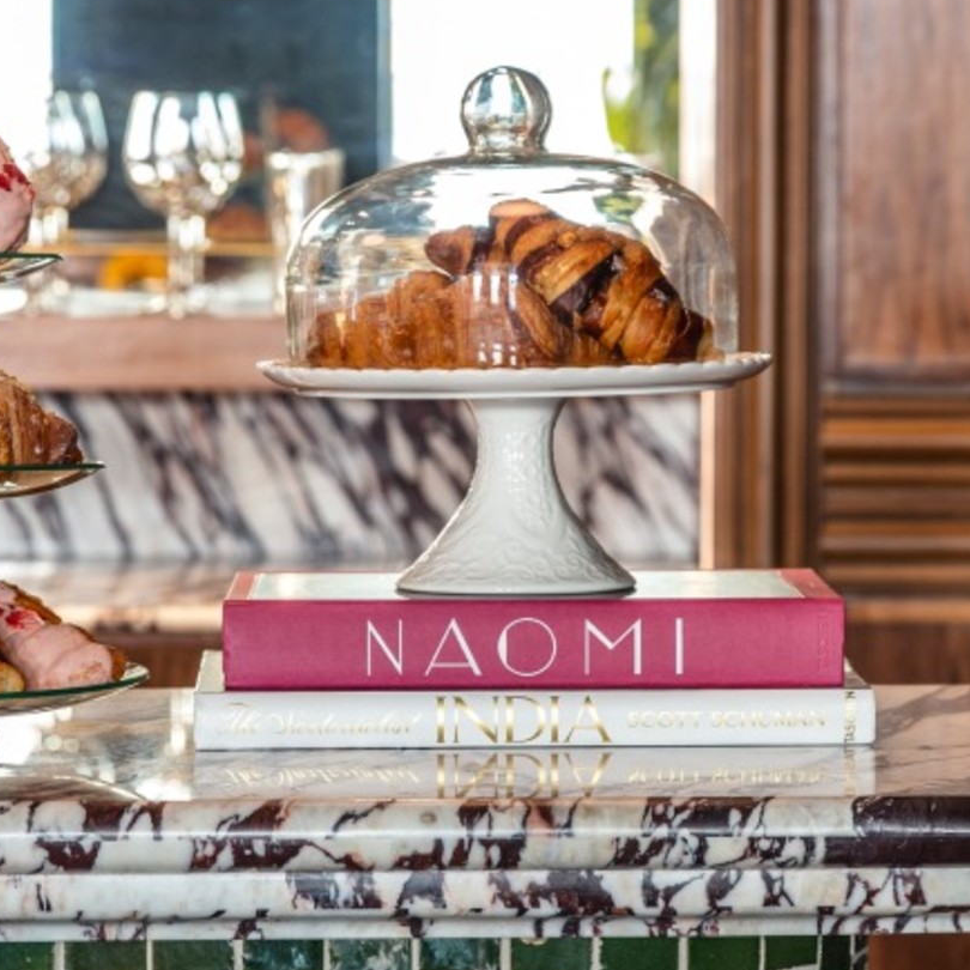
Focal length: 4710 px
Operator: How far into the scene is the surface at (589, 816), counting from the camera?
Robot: 2.48 m
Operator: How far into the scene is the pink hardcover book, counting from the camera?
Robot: 2.66 m
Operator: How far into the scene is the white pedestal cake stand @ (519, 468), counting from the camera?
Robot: 2.78 m
